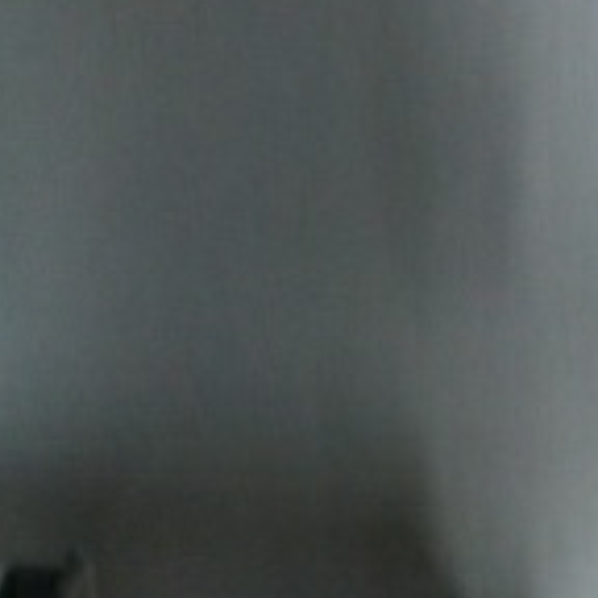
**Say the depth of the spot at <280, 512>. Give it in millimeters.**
about 125 mm

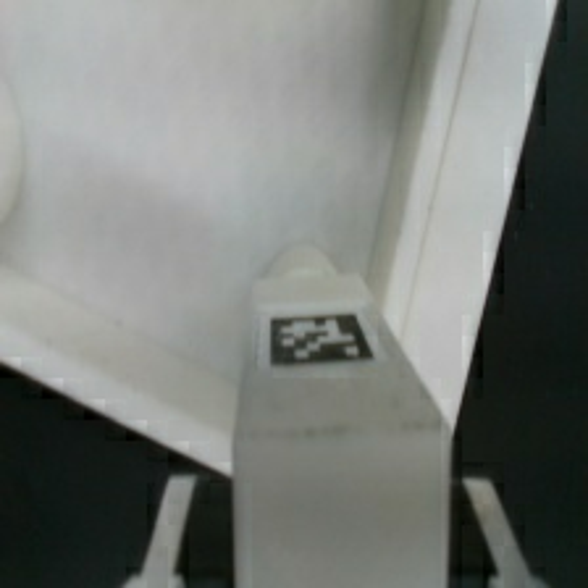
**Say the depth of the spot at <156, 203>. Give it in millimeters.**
about 142 mm

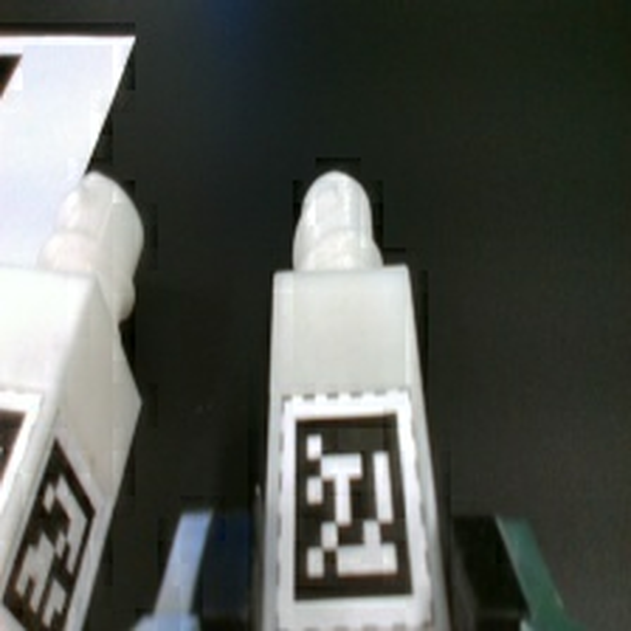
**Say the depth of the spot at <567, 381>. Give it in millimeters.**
about 123 mm

